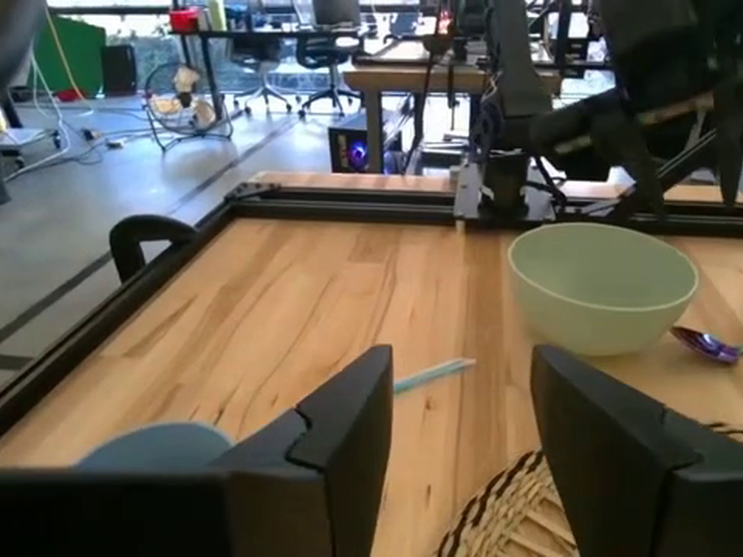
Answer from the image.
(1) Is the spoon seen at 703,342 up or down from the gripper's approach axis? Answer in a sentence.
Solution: In the tool frame, pointing straight at the spoon seen at 703,342 requires the gripper to move down.
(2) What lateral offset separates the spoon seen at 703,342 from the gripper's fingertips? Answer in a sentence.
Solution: Seen from the wrist camera, the spoon seen at 703,342 is offset from the fingertips by 0.234 m to the right.
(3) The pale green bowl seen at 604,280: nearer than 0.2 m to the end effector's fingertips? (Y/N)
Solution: N
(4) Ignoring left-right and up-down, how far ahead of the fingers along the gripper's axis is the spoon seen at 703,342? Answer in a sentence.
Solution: In the gripper's forward direction, the gap from the tips to the spoon seen at 703,342 measures 0.292 m.
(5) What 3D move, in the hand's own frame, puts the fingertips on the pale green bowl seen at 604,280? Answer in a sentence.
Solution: Using the gripper's own axes, the move from the fingertips to the pale green bowl seen at 604,280 is 0.172 m to the right, 0.112 m down and 0.372 m forward.
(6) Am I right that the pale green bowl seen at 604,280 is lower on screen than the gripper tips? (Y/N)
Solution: N.
